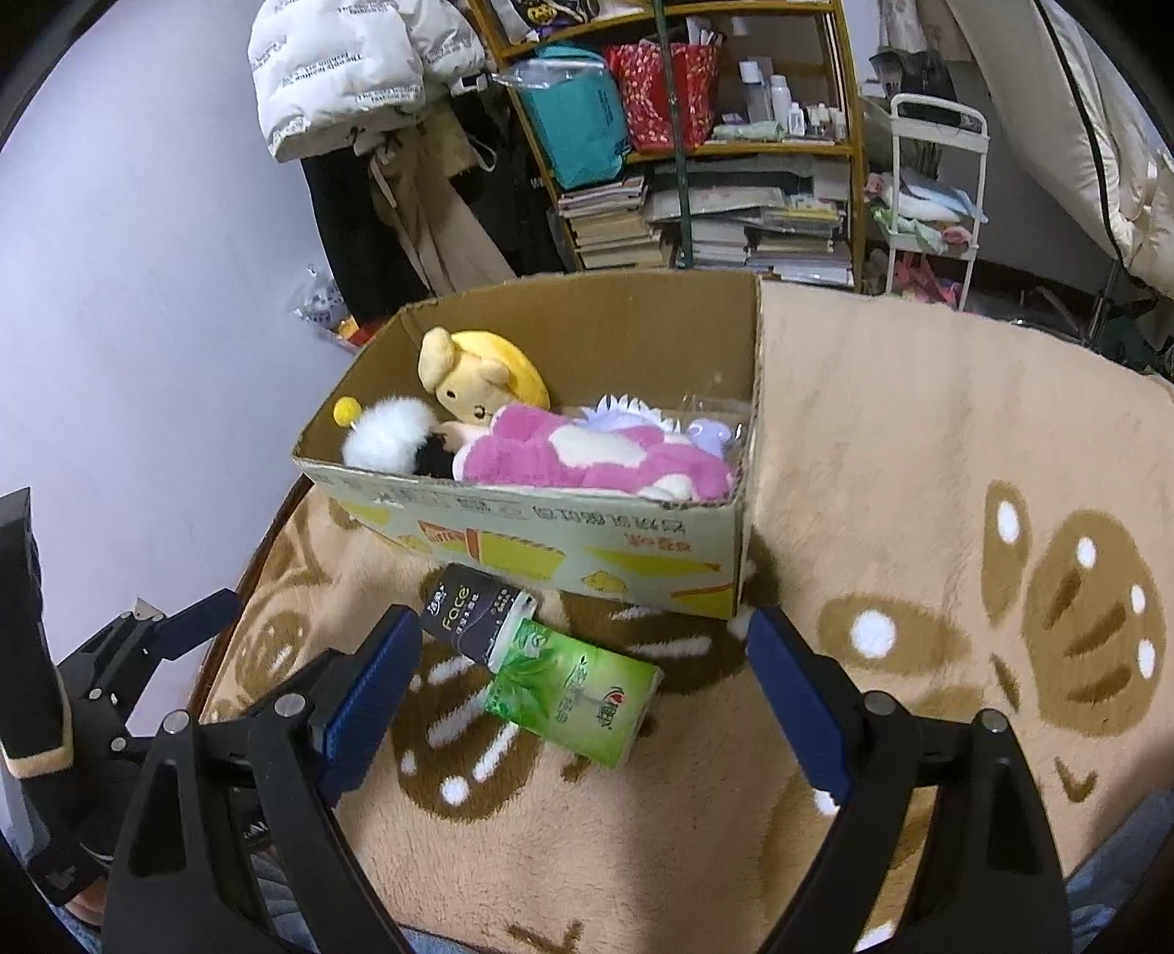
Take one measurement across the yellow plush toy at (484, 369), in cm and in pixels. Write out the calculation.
True size ~ 6.7 cm
Opposite edges: (421, 385), (530, 359)
Size in the image = sqrt((530 - 421)**2 + (385 - 359)**2) = 112 px
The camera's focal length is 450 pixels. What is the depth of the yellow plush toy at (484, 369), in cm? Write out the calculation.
Depth = focal length * true size / size in the image = 450 * 6.7 / 112 = 26.9 cm
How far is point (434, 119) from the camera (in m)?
0.707
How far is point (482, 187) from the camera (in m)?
0.883
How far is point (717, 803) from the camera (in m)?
0.168
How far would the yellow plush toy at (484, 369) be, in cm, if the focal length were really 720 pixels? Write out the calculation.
Depth = focal length * true size / size in the image = 720 * 6.7 / 112 = 43.1 cm
